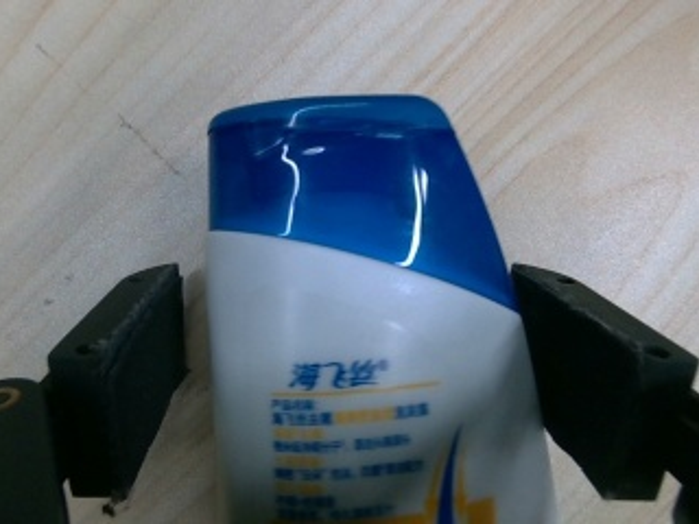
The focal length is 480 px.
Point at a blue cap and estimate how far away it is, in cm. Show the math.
Location: (341, 173)
Edges: (209, 134), (484, 207)
Span in the image = √((484 − 209)² + (207 − 134)²) = 285 px
True span ≈ 4.7 cm
Distance from the camera = focal length × true span / span in the image = 480 × 4.7 / 285 = 7.9 cm
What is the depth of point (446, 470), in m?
0.07
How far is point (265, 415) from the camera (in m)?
0.07
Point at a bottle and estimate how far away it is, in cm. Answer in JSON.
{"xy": [381, 426], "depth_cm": 7.0}
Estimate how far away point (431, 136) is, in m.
0.07
